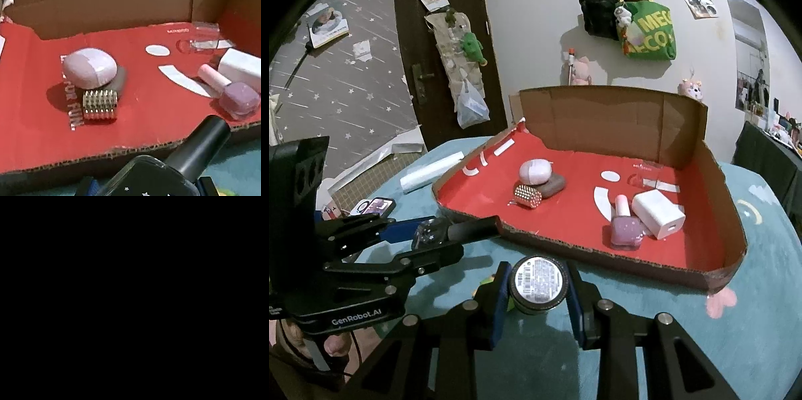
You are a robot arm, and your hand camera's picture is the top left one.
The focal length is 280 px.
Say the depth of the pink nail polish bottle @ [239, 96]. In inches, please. Close to 10.0 inches.
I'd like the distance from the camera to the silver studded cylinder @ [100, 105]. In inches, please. It's about 9.5 inches away.
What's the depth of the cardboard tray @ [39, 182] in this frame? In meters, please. It's roughly 0.179 meters from the lens.
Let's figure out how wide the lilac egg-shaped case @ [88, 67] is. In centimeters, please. That'd be about 4.9 centimeters.
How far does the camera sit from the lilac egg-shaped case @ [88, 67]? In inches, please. Roughly 9.4 inches.
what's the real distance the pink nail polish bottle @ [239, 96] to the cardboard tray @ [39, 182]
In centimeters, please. The distance is about 19.1 centimeters.
